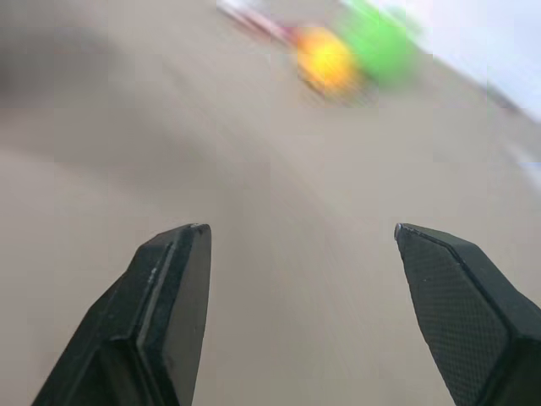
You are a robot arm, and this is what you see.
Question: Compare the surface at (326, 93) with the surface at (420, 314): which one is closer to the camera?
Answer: the surface at (420, 314)

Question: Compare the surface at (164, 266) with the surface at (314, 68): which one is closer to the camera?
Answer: the surface at (164, 266)

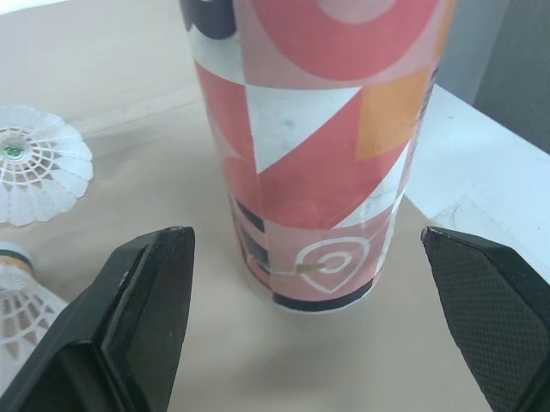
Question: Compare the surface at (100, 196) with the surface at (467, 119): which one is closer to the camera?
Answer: the surface at (100, 196)

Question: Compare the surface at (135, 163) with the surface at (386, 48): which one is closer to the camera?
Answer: the surface at (386, 48)

